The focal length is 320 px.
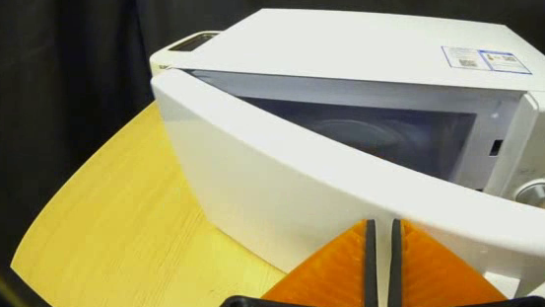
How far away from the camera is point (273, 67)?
0.260 m

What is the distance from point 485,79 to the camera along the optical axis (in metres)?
0.204

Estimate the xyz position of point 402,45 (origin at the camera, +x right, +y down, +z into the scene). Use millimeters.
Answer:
(127, -122, 277)

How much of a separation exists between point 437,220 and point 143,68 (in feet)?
3.219

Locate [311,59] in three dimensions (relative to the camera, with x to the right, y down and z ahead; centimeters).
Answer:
(3.3, -9.3, 26.6)

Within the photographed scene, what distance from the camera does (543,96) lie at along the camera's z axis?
173 mm

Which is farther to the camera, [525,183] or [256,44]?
[256,44]

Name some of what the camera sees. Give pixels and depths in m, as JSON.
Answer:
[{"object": "white microwave", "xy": [386, 55], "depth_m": 0.258}]

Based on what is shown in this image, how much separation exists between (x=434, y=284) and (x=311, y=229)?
0.121 m

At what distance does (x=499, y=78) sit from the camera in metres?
0.202

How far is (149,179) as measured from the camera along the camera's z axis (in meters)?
0.525

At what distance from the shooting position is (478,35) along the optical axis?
0.292m

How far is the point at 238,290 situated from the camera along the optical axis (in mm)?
346

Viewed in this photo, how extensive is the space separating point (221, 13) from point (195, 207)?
0.563 m

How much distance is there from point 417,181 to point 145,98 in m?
0.980

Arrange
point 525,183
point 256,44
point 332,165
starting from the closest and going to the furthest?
point 332,165 < point 525,183 < point 256,44

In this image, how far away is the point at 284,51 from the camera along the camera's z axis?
0.288 metres

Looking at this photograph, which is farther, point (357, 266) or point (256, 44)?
point (256, 44)
